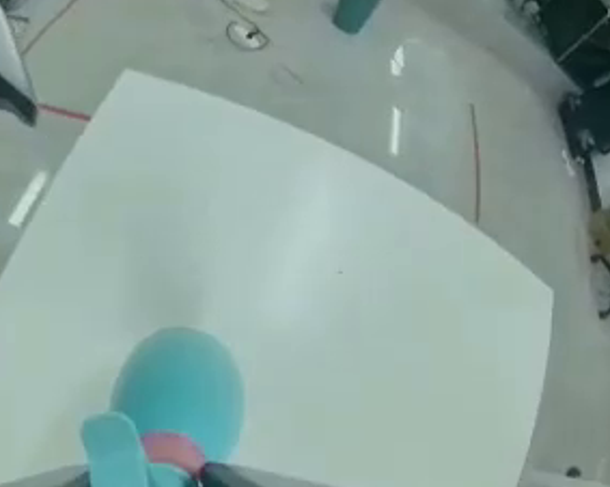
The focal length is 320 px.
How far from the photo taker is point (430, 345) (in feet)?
1.50

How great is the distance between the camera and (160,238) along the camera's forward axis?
0.33 m

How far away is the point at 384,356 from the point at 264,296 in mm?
178

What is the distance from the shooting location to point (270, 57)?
5.499 feet

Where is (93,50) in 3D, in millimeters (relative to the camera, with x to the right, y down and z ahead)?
(-913, -1012, 1298)

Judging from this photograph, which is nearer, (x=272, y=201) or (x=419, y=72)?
(x=272, y=201)

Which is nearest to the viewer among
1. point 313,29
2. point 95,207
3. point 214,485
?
point 214,485

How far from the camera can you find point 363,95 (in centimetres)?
182.4

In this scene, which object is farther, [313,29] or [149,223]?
[313,29]

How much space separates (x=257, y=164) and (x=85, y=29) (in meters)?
1.71

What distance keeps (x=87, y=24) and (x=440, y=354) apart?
201.7 centimetres

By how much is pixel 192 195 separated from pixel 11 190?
3.671 feet

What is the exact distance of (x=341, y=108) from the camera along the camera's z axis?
1.72 m

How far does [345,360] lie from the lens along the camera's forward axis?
395 mm

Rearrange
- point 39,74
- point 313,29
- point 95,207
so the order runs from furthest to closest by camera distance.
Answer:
point 313,29 > point 39,74 > point 95,207

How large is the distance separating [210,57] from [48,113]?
824mm

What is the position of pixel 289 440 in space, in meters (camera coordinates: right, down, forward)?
(-0.003, 0.223, 0.343)

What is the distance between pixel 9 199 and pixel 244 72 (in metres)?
1.23

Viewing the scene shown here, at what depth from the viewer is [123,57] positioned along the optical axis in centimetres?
134.5

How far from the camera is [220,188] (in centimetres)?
37.8

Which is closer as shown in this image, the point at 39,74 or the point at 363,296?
the point at 363,296

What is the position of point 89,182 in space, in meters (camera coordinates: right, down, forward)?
(-0.232, -0.081, 0.313)

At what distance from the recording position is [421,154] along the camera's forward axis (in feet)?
6.04
